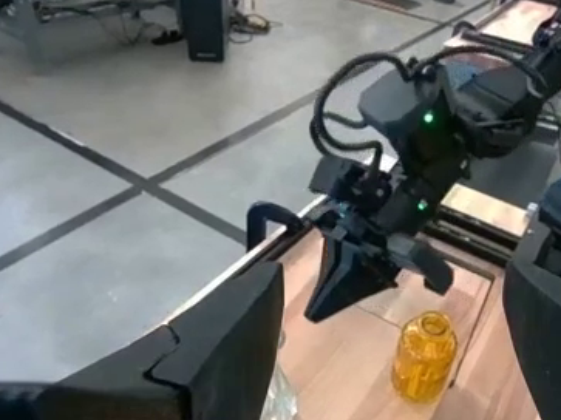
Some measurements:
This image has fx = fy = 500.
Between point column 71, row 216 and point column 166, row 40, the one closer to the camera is point column 71, row 216.
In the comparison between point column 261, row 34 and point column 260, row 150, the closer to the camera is point column 260, row 150.
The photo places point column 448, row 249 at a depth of 0.79m.
